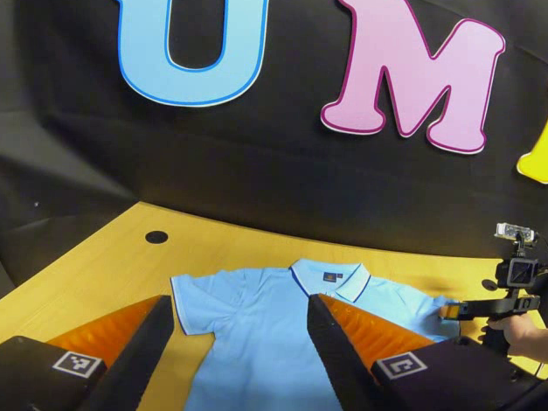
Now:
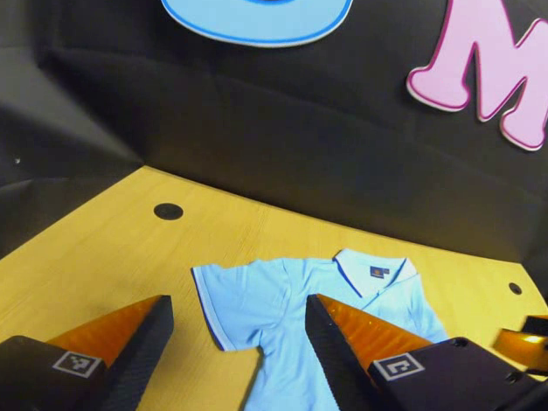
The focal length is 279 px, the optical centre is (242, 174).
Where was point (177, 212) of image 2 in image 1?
[164, 237]
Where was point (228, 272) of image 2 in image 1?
[198, 280]
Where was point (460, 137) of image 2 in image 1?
[387, 155]
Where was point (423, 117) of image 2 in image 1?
[345, 144]
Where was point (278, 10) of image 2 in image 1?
[207, 76]
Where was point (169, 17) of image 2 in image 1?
[131, 89]
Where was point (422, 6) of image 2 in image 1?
[327, 43]
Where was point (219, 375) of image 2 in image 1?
[179, 355]
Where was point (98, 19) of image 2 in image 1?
[80, 91]
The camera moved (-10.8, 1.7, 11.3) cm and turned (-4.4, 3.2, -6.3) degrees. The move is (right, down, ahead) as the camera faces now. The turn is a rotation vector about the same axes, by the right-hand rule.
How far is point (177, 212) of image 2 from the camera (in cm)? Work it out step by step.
Match in image 1: (164, 237)
Lens distortion: too large to triangulate
Depth by eye ~ 44.5 cm
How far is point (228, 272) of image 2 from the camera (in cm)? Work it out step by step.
Match in image 1: (198, 280)
Lens distortion: too large to triangulate
Depth by eye ~ 35.0 cm
